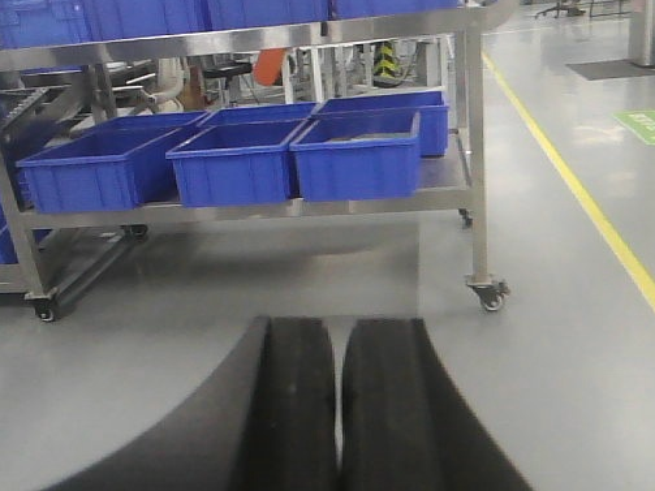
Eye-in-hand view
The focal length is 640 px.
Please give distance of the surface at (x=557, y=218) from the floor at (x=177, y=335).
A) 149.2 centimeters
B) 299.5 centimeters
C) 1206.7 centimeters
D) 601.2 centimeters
A

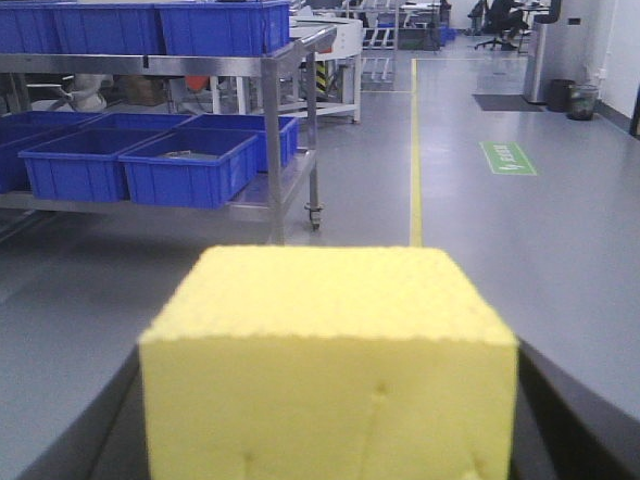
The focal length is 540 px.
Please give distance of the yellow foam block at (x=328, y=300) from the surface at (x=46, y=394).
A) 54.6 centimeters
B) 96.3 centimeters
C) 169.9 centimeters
C

